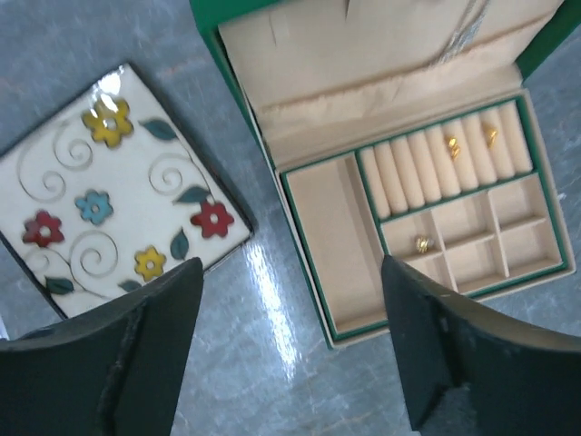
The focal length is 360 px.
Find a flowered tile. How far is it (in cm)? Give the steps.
Position in the image: (110, 199)
Edges: (28, 268), (190, 147)
Span in pixels = √((190 - 28)² + (268 - 147)²) = 202 px
Actual span ≈ 20.6 cm
Depth = focal length · actual span / span in pixels = 360 · 20.6 / 202 = 36.7 cm
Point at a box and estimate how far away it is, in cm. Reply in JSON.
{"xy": [343, 86], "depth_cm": 25.3}
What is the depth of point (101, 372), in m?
0.071
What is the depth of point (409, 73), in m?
0.254
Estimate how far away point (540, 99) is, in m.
0.355
